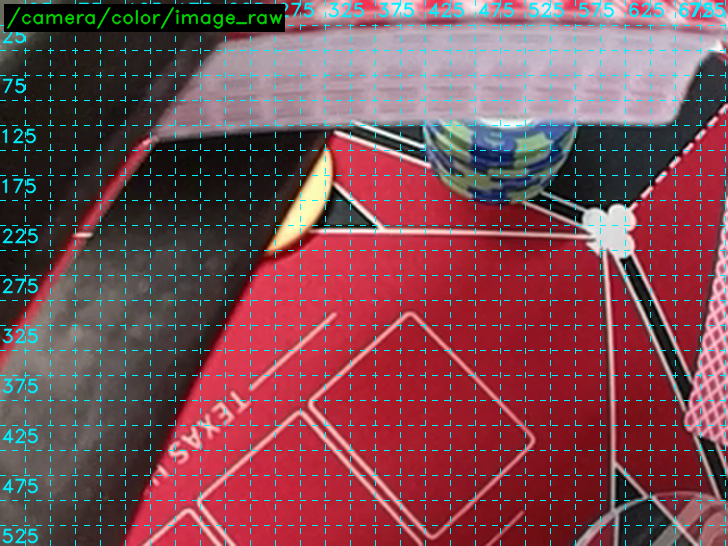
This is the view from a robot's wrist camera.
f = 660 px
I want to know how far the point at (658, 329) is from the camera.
6.4 in
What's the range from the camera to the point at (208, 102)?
1.6 in
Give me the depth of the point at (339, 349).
6.5 in
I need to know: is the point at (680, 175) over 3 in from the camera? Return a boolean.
true
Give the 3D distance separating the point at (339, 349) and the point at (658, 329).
3.3 in
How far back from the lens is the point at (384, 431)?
6.2 in
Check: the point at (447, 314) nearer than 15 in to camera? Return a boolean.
true
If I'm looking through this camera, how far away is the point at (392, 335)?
6.5 in
